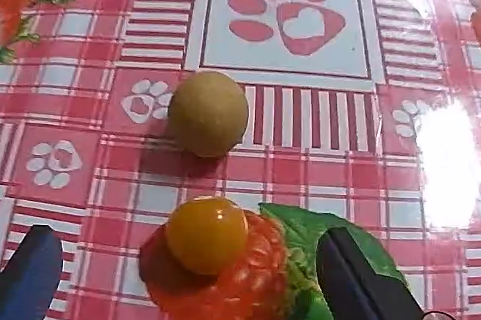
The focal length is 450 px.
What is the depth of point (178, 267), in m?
0.13
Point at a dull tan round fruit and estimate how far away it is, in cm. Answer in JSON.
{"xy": [209, 107], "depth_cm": 13.6}
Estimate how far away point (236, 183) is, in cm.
14.6
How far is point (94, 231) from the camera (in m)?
0.14
